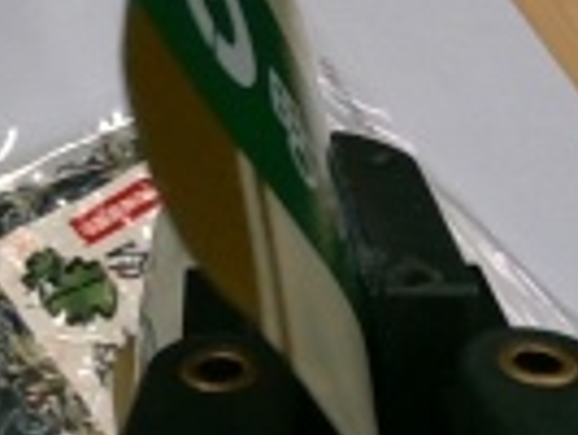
Please report the distance between the lens and the spot at pixel (x=176, y=428).
66 mm
How far back from the lens is the spot at pixel (x=532, y=254)?
415 mm
Compute the depth of the spot at pixel (x=567, y=93) in camera coordinates.
482 mm
In terms of distance to the camera, which is greater: the spot at pixel (x=458, y=158) or the spot at pixel (x=76, y=371)?
The spot at pixel (x=458, y=158)
Give the depth of the spot at pixel (x=423, y=119) relative to the camera.
446 mm
Checking: how far is the spot at pixel (x=102, y=76) from my camera right now?
411 mm
distance the spot at pixel (x=532, y=254) and the spot at pixel (x=102, y=76)
203 mm
